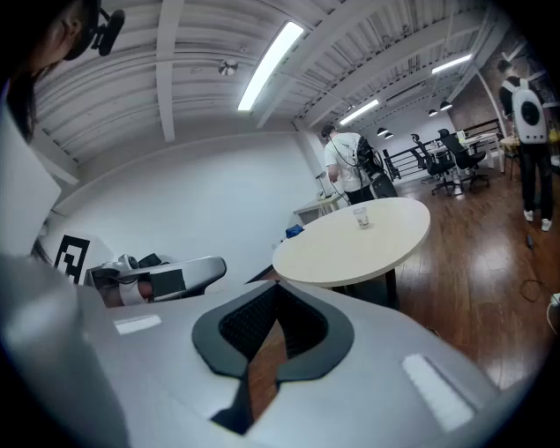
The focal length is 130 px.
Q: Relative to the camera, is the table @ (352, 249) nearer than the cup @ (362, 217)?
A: Yes.
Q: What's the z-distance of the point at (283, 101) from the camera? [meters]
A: I'd say 2.142 meters.
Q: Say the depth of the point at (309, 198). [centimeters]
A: I'd estimate 296.3 centimeters.
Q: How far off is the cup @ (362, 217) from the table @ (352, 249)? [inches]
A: Approximately 7.9 inches.
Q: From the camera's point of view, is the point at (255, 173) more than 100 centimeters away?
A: Yes.
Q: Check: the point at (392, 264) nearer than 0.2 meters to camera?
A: No.
